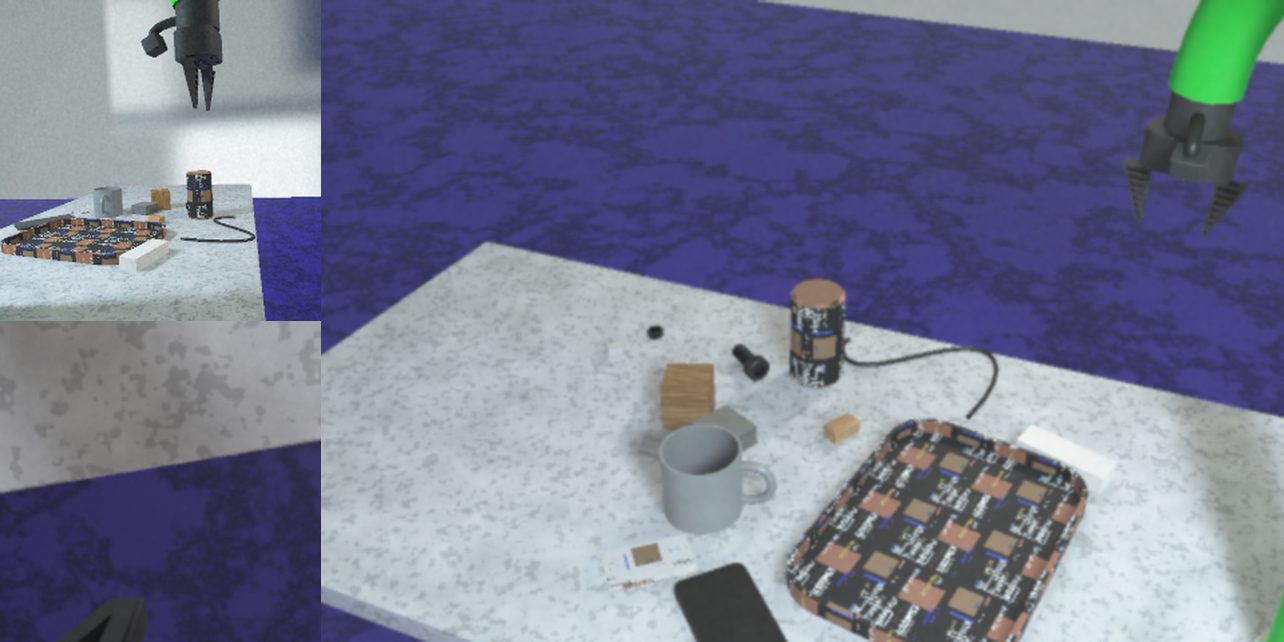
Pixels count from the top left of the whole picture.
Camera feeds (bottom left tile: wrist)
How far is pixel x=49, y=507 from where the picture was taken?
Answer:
128.7 cm
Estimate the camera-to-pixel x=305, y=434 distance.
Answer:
35.7 cm
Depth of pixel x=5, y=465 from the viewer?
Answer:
38.9 cm
